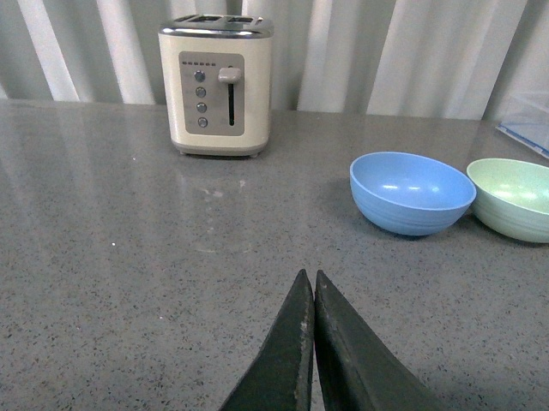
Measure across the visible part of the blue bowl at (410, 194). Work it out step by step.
Actual size ≈ 11.4 cm
Edge pixels: (351, 183), (467, 206)
Apparent size = √((467 - 351)² + (206 - 183)²) = 118 px
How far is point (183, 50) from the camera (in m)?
0.431
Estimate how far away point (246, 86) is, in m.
0.456
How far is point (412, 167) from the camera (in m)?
0.432
